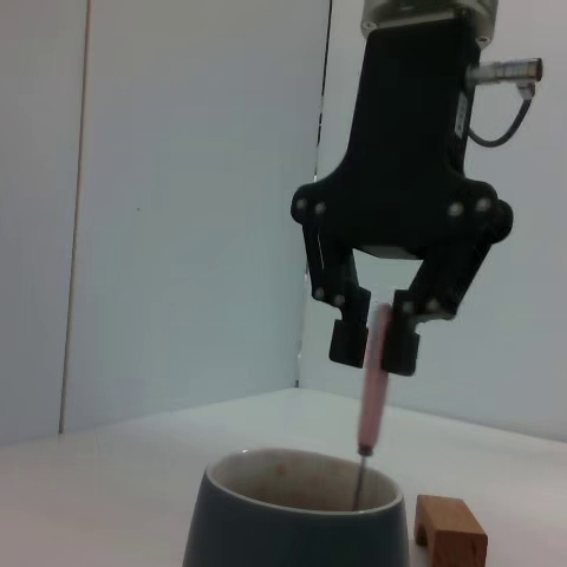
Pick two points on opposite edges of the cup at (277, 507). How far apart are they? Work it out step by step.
Physical size ~ 8.3 cm
Opposite edges: (195, 507), (404, 507)
Size in pixels = 404 - 195 = 209 px
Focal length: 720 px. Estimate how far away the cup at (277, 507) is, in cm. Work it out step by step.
Distance = focal length * physical size / size in pixels = 720 * 8.3 / 209 = 28.6 cm
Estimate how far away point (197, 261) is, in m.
0.787
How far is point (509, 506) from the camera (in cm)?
55.9
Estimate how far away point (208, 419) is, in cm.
75.6
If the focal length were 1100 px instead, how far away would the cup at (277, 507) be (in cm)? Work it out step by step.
Distance = focal length * physical size / size in pixels = 1100 * 8.3 / 209 = 43.7 cm
